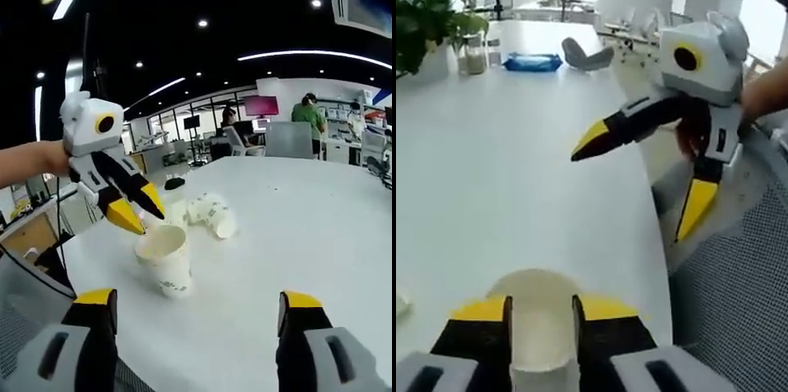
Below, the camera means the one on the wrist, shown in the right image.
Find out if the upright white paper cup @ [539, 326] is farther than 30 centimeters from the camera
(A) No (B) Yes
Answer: (A) No
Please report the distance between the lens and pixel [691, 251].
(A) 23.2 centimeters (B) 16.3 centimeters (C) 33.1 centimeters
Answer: (C) 33.1 centimeters
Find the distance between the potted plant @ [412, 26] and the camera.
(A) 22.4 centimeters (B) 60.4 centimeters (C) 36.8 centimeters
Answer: (C) 36.8 centimeters
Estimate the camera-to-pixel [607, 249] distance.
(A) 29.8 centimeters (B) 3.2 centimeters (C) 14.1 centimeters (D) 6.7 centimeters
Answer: (A) 29.8 centimeters
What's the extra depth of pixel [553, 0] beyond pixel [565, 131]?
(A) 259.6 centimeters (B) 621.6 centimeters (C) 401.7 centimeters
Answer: (A) 259.6 centimeters
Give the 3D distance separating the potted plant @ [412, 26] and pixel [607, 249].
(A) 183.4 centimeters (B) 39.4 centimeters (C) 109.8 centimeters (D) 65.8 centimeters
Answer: (D) 65.8 centimeters
